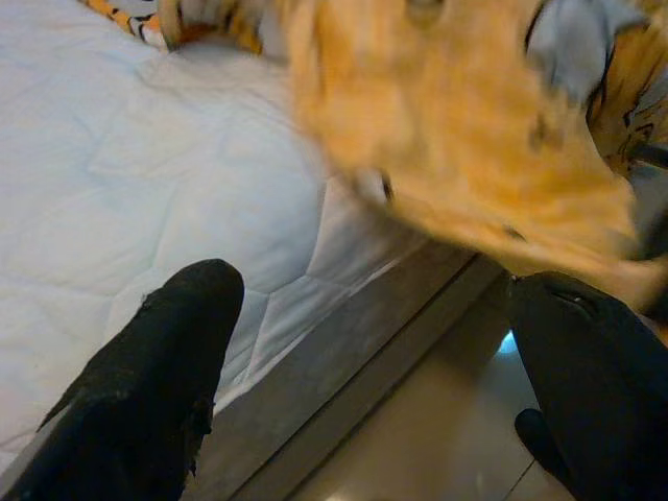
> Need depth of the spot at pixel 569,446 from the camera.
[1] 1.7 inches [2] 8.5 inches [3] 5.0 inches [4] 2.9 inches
4
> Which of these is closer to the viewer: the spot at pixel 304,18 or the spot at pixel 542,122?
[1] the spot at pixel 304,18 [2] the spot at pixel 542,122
2
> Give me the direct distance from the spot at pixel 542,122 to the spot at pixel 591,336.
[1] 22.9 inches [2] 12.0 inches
2
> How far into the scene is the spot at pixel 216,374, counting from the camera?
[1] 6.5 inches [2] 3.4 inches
2
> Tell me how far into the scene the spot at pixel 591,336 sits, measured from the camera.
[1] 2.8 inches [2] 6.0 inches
1
